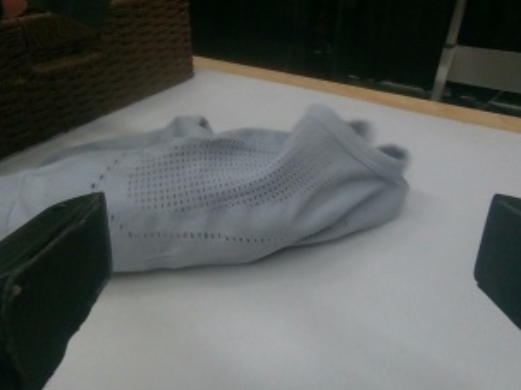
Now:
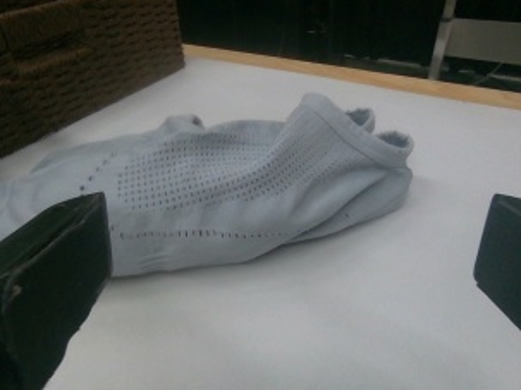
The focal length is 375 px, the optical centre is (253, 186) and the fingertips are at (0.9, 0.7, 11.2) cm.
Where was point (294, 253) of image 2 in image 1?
[295, 256]
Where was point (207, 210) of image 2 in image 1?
[213, 213]
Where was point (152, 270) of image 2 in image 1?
[156, 267]
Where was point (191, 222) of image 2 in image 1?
[198, 224]
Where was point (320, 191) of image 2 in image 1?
[323, 199]
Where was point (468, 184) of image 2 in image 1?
[464, 199]
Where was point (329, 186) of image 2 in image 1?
[331, 195]
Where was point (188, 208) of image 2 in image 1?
[195, 211]
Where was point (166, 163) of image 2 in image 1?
[175, 166]
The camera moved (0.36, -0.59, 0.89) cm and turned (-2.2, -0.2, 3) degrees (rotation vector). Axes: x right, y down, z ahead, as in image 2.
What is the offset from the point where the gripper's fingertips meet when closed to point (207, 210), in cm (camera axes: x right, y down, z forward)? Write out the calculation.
Same point in image 1: (213, 213)
Lens distortion: small
Without the rotation = (213, 213) rotated by (2.2, 0.2, -3) degrees = (215, 201)
Shift in y = 201 − 210 = -9 px, too small to triangulate
Estimated depth ≈ 20.3 cm
Right of the camera = (x − centre x) × depth ÷ focal length = (207 − 253) × 20.3 ÷ 375 = -2.5 cm
Down from the camera = (y − centre y) × depth ÷ focal length = (210 − 186) × 20.3 ÷ 375 = 1.3 cm
From the fingertips = (right, down, depth) − fingertips = (-2.5, 1.3, 20.3) − (0.9, 0.7, 11.2) = (-3.4, 0.6, 9.1) cm
If I closed now, would that point be between the fingertips? no
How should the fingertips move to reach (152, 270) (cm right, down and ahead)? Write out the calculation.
Same point in image 1: (156, 267)
Lens distortion: small
Without the rotation = (156, 267) rotated by (2.2, 0.2, -3) degrees = (162, 257)
Shift in y = 257 − 270 = -13 px
Pixels from centre = 257 − 186 = 71 px
Depth = (focal length × move down − pixels from centre × move ahead) ÷ shift = (375 × (-0.59) − 71 × 0.89) ÷ (-13) = (-221.25 − 63.19) ÷ (-13) = -284.44 ÷ (-13) = 21.9 cm
Right of the camera = (x − centre x) × depth ÷ focal length = (152 − 253) × 21.9 ÷ 375 = -5.9 cm
Down from the camera = (y − centre y) × depth ÷ focal length = (270 − 186) × 21.9 ÷ 375 = 4.9 cm
From the fingertips = (right, down, depth) − fingertips = (-5.9, 4.9, 21.9) − (0.9, 0.7, 11.2) = (-6.8, 4.2, 10.7) cm
If I closed now, would that point be between the fingertips? no
